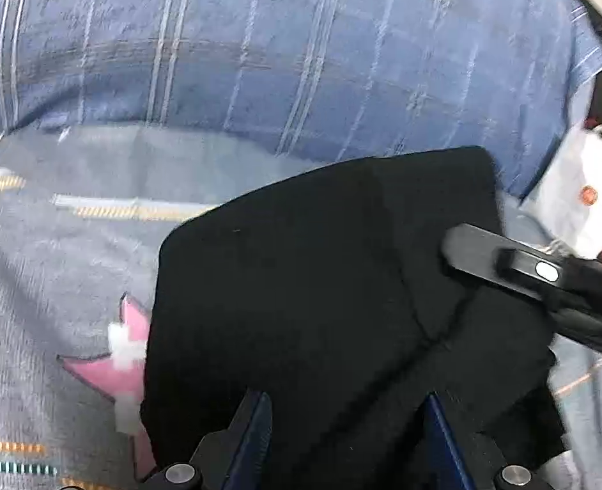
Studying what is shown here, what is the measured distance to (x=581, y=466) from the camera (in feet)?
0.782

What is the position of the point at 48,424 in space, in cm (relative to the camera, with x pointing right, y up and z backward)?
(-11.7, -7.3, -13.6)

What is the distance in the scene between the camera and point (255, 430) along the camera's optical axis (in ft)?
0.320

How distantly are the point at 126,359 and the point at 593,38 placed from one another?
910 mm

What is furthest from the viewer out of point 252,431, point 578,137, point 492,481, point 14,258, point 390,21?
point 578,137

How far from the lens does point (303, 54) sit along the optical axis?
1.294 ft

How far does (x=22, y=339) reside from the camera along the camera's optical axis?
15.8 cm

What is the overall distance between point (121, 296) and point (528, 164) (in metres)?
0.723

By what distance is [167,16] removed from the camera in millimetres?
312

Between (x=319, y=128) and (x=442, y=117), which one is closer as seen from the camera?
(x=319, y=128)

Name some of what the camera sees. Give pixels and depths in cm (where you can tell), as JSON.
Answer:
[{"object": "black pants", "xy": [328, 299]}, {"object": "blue plaid pillow", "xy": [225, 18], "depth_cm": 33.9}, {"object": "grey patterned bedsheet", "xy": [34, 286], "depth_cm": 18.1}]

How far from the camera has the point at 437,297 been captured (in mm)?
148

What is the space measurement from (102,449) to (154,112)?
323 mm

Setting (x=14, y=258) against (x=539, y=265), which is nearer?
(x=539, y=265)

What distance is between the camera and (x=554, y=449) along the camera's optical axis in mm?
200

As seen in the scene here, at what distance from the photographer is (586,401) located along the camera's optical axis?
0.303 meters

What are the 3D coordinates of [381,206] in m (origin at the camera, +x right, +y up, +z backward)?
(0.034, 0.017, -0.165)

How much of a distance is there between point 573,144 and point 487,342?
67.5 cm
